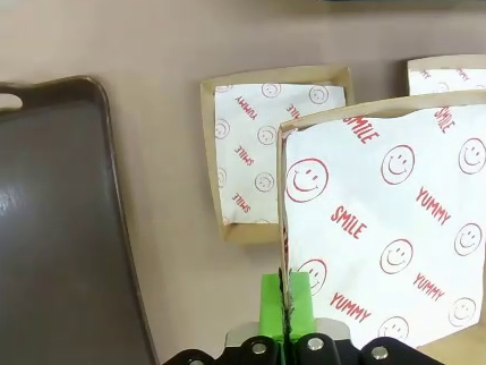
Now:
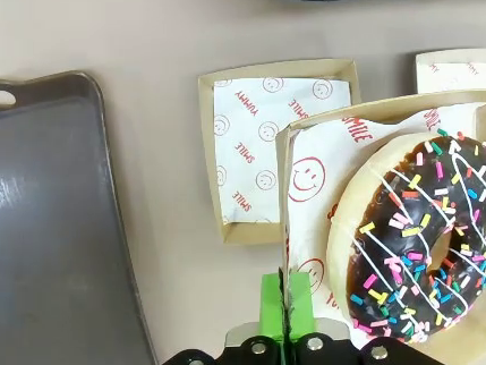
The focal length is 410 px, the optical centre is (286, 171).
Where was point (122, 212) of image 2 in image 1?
[125, 213]
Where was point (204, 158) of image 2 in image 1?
[205, 161]
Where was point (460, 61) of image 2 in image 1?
[451, 67]
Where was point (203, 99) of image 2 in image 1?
[205, 103]
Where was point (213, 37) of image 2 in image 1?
[214, 45]
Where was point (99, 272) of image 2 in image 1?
[101, 273]
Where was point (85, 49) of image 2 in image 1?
[91, 55]
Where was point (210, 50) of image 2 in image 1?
[211, 57]
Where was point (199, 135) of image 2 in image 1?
[201, 139]
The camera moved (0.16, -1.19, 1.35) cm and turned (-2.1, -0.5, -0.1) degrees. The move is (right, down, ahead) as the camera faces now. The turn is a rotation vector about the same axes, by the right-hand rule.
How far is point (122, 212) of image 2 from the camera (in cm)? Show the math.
Match in image 1: (125, 213)
Lens distortion: too large to triangulate
Depth by eye: about 36.1 cm
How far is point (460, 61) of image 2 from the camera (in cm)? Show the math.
Match in image 1: (451, 67)
Lens distortion: too large to triangulate
Depth by eye: about 36.3 cm
